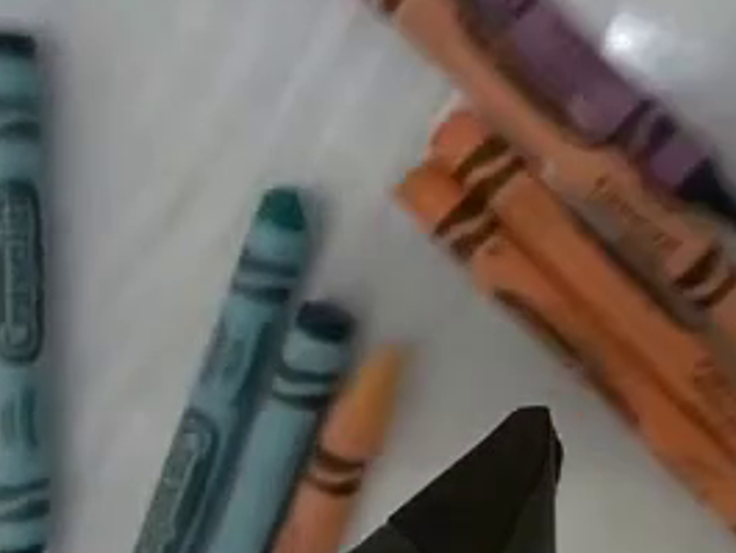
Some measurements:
Prompt: which is deeper the spot at pixel (467, 315) or the spot at pixel (48, 440)
Options: the spot at pixel (467, 315) | the spot at pixel (48, 440)
Response: the spot at pixel (48, 440)

Prompt: Find the depth of the spot at pixel (126, 457).
Options: 73 mm | 151 mm
Response: 151 mm

Prompt: Guess how far the spot at pixel (715, 168) is from the lens.
Options: 115 mm | 63 mm | 35 mm
Response: 115 mm

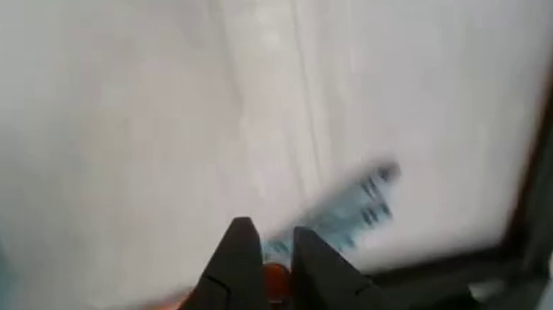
Prompt: which is deeper the spot at pixel (32, 170) or the spot at pixel (518, 108)
Options: the spot at pixel (518, 108) | the spot at pixel (32, 170)
Response: the spot at pixel (518, 108)

Prompt: Find the depth of the spot at pixel (118, 62).
Options: 382 mm | 184 mm | 265 mm | 128 mm
Response: 184 mm

Prompt: Guess how far the spot at pixel (79, 302) is from the lens.
Options: 481 mm | 833 mm | 1443 mm | 278 mm
Response: 278 mm

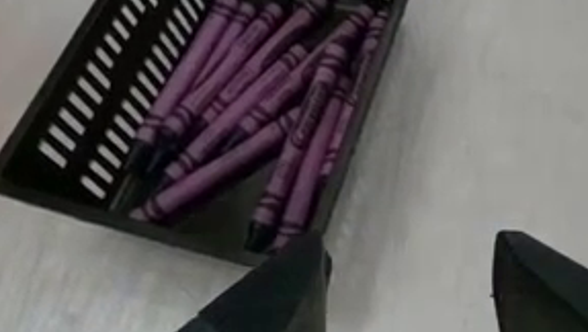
Prompt: Find the depth of the spot at pixel (226, 142).
Options: 274 mm | 592 mm
Response: 274 mm

Prompt: Guess how far the spot at pixel (433, 138) is from the lens.
Options: 460 mm | 85 mm | 262 mm | 149 mm
Response: 262 mm

